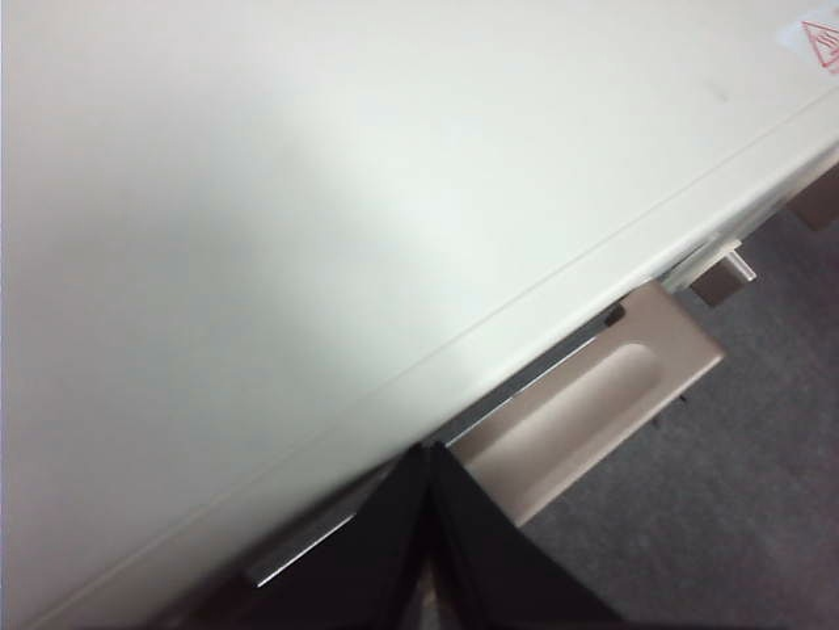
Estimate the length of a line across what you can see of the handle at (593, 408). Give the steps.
True size ≈ 2.2 cm
Edges: (558, 366), (622, 443)
Size in pixels = √((622 - 558)² + (443 - 366)²) = 100 px
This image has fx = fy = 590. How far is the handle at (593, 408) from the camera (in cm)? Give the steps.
Distance from the camera = focal length × true size / size in pixels = 590 × 2.2 / 100 = 13.0 cm
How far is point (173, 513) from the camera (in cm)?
10.1
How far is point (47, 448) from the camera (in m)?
0.10
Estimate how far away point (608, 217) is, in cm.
13.3
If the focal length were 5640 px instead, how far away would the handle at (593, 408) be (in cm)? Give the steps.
Distance from the camera = focal length × true size / size in pixels = 5640 × 2.2 / 100 = 124.1 cm
